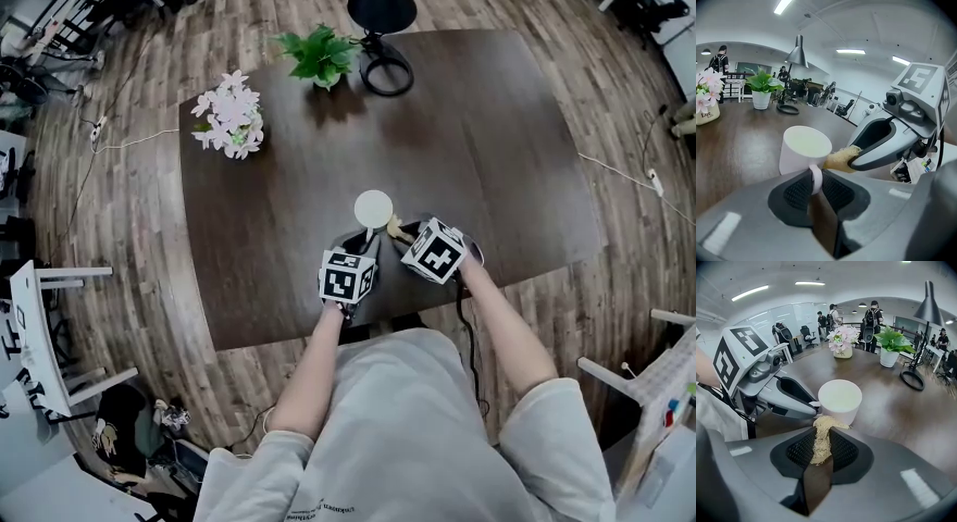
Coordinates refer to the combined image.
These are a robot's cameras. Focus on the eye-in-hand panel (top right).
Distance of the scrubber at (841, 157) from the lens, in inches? 4.2 in
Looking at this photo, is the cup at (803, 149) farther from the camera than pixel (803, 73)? no
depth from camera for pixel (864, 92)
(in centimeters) 334.8 cm
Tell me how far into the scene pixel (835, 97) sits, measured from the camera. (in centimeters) 395.9 cm
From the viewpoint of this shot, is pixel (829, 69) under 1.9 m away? no
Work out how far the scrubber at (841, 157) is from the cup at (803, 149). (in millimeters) 55 mm
